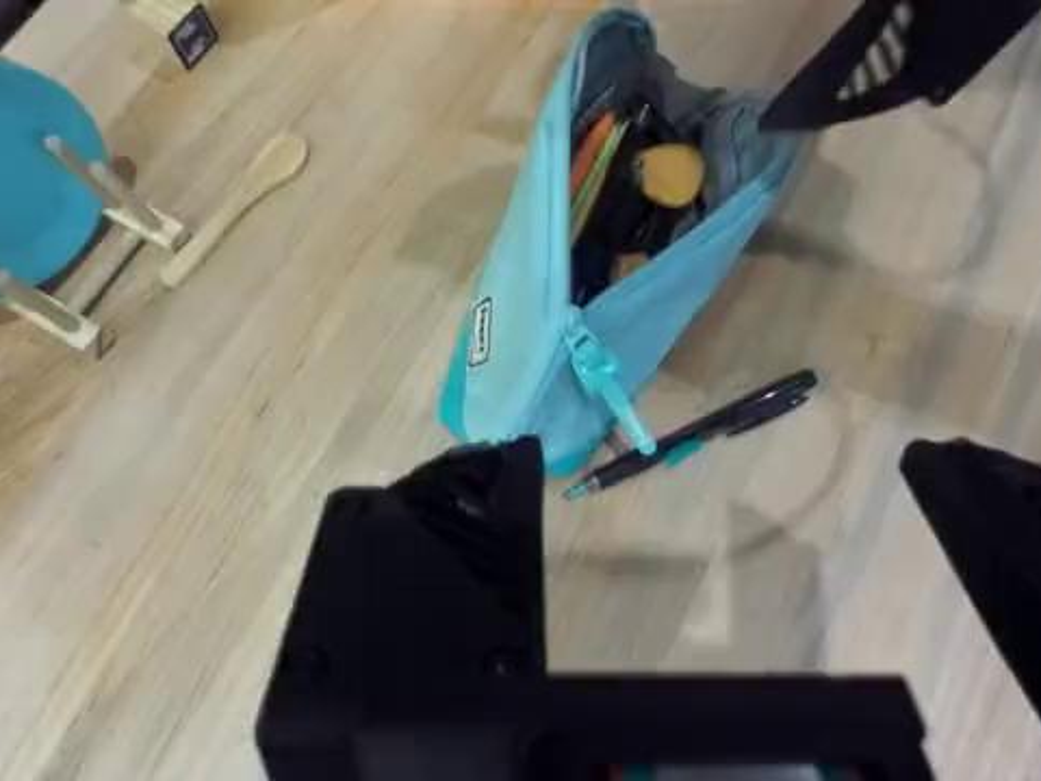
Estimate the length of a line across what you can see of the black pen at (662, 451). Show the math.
Real size ≈ 14.4 cm
Opposite edges: (564, 496), (816, 381)
Size in the image = √((816 − 564)² + (496 − 381)²) = 277 px
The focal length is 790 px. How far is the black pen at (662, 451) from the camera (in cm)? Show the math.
Distance = focal length × real size ÷ size in the image = 790 × 14.4 ÷ 277 = 41.1 cm
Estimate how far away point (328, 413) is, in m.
0.41
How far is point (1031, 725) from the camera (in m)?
0.37
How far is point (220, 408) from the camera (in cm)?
40.9
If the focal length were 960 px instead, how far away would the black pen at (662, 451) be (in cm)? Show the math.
Distance = focal length × real size ÷ size in the image = 960 × 14.4 ÷ 277 = 49.9 cm
